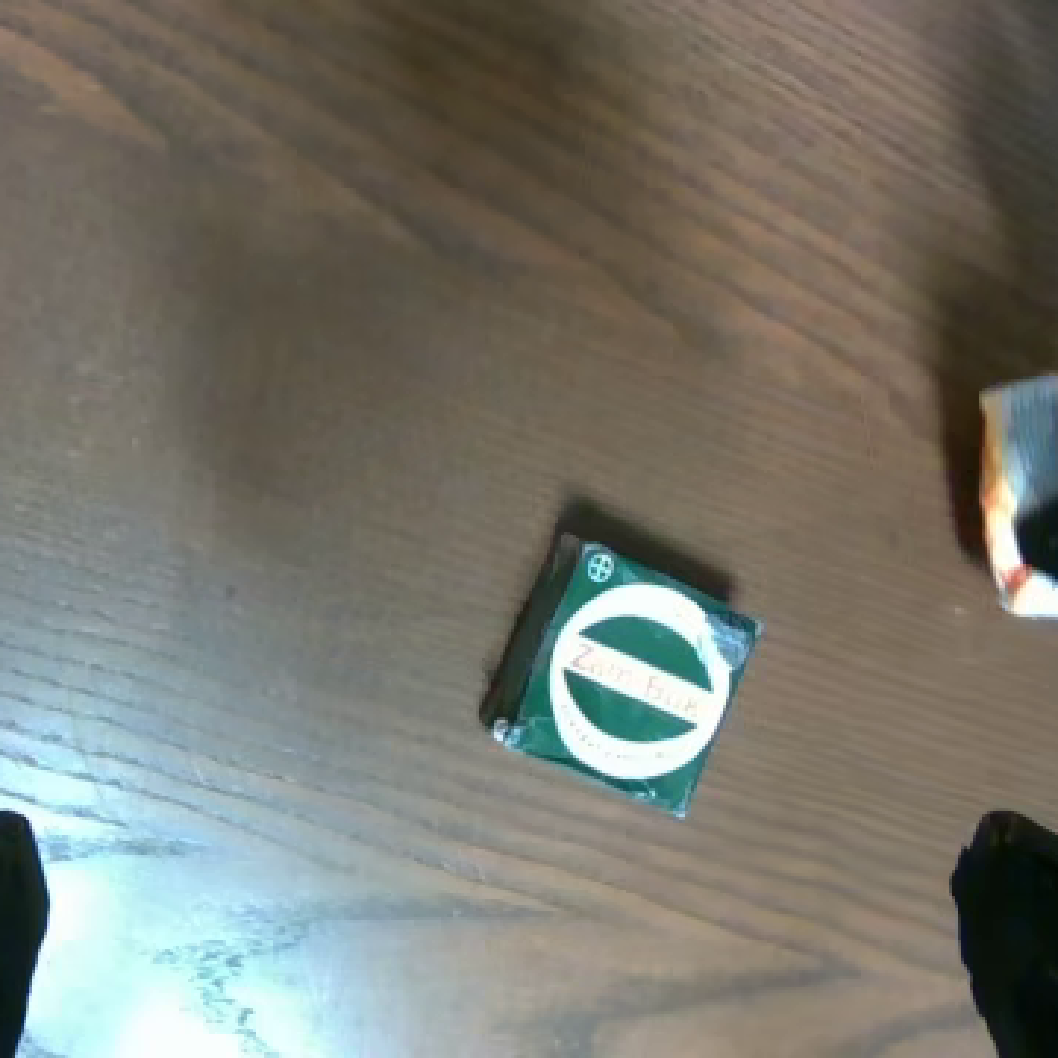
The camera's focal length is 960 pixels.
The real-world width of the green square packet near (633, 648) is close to 2.5 inches.
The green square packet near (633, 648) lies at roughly 10.6 inches from the camera.
